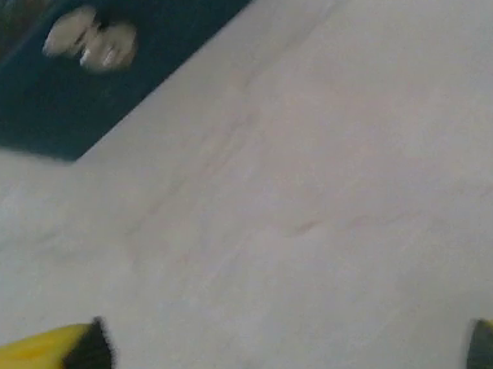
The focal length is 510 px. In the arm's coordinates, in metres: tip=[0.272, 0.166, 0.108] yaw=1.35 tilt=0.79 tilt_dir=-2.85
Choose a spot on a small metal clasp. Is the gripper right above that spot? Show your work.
Small metal clasp: pixel (89, 40)
Going straight down, the gripper lands at: (411, 307)
Error right in the image ≈ -0.110 m
Error up in the image ≈ 0.105 m
Image right, in the arm's axes = (cos(yaw), sin(yaw)) = (cos(1.35), sin(1.35)) = (0.219, 0.976)
Image up, in the arm's axes = (-sin(yaw), cos(yaw)) = (-0.976, 0.219)
Move = error right × image right + error up × image up = -0.110 × (0.219, 0.976) + 0.105 × (-0.976, 0.219) = (-0.127, -0.084) m
Target = tip + move = (0.272, 0.166) + (-0.127, -0.084) = (0.145, 0.082) m
Distance to move = √((-0.127)² + (-0.084)²) = 0.152 m
Lined up (within 0.02 m)? 0.152 ≥ 0.02, so no
